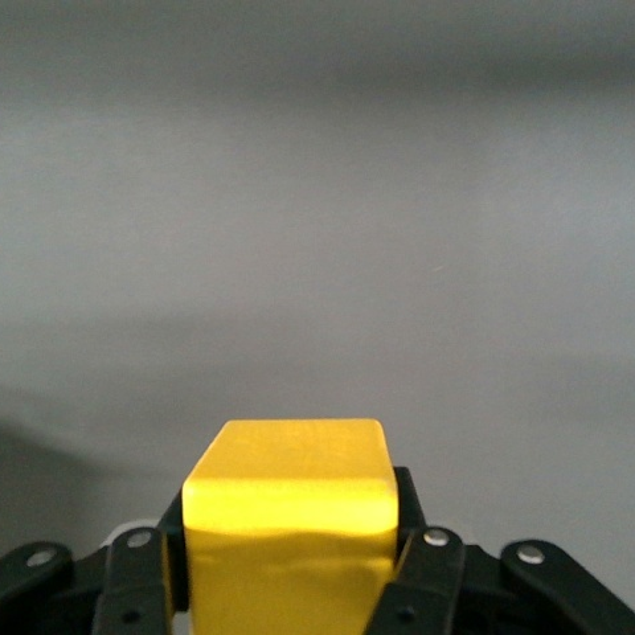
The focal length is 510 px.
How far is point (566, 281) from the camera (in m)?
0.436
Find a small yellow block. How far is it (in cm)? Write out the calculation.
Position in the image: (289, 502)
Opposite edges: (185, 527), (396, 527)
Size in the image = 396 - 185 = 211 px
Physical size ≈ 4.6 cm
Distance = focal length · physical size / size in the image = 510 · 4.6 / 211 = 11.1 cm
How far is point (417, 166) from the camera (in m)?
0.424
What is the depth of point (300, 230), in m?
0.443
